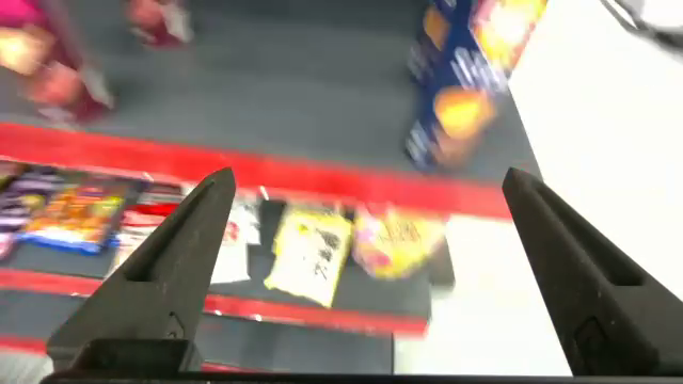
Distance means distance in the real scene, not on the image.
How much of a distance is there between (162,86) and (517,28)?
363mm

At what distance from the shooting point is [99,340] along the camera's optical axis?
64mm

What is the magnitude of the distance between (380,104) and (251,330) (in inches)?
33.00

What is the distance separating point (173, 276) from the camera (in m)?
0.081

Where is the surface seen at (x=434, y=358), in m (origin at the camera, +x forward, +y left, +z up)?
(1.129, -0.299, -0.529)

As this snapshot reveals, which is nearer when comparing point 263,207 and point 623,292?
point 623,292

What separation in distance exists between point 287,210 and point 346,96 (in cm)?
41.2

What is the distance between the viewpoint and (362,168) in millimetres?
341

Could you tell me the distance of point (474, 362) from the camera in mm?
1136

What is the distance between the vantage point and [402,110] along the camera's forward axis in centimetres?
41.0

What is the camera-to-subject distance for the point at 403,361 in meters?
1.115

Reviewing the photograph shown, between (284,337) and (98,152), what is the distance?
2.680ft

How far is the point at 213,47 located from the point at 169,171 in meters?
0.212

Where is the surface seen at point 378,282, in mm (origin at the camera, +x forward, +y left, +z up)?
(733, -76, -183)

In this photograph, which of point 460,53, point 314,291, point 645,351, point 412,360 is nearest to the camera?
point 645,351

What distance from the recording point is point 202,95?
0.395 metres

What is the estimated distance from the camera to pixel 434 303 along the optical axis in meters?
1.227

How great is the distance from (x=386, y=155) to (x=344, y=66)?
0.562ft

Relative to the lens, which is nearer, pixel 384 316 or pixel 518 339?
pixel 384 316

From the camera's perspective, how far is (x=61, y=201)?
2.391ft

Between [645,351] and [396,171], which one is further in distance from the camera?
[396,171]

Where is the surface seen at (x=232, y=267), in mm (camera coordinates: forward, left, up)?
(698, 218, -145)

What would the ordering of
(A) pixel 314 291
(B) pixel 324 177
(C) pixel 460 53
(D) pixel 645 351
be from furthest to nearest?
(A) pixel 314 291
(B) pixel 324 177
(C) pixel 460 53
(D) pixel 645 351
